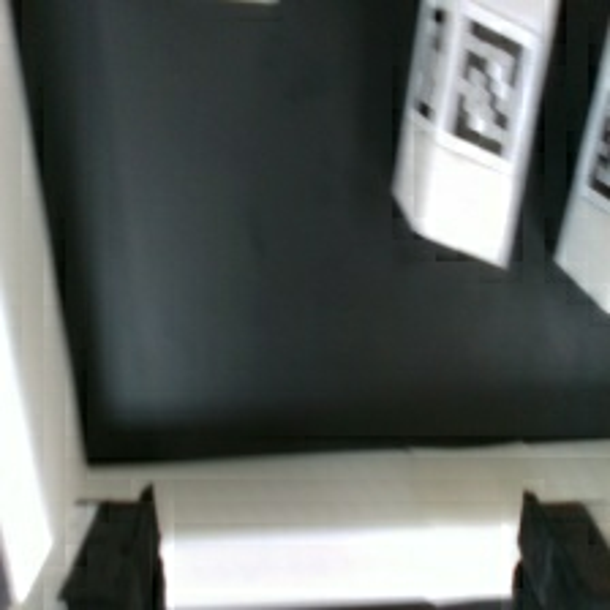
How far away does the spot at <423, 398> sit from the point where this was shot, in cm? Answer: I'd say 19.3 cm.
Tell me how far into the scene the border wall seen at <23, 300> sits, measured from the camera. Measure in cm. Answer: Roughly 17.2 cm from the viewpoint.
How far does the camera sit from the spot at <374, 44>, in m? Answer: Around 0.164 m.
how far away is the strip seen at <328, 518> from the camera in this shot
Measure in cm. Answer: 17.7 cm from the camera.
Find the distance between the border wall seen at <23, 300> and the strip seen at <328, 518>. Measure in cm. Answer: I get 13.2 cm.
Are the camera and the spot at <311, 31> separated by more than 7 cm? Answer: Yes.
